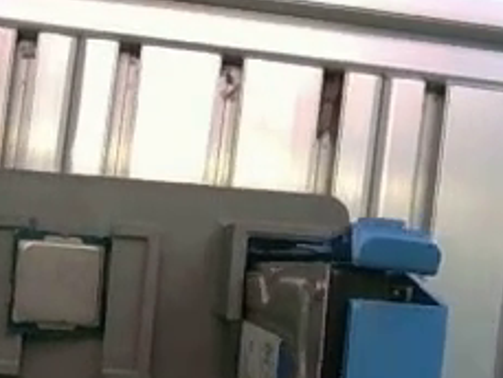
(1) The blue bracket never gets reached by a sideways scan starting at the image centre if the scan goes which way, left or right?
Solution: left
(2) If a radar at the camera scanned the scene, which of the square chip at (53, 282) or the blue bracket would give the longer echo delay?
Solution: the square chip
(3) After rotating the photo 90 degrees clockwise, is the square chip at (53, 282) lower or higher than the blue bracket?
Solution: higher
(4) A rangefinder aimed at the blue bracket accidentally measured the square chip at (53, 282) instead. Is the resulting reading for the blue bracket too low or too high?
Solution: too high
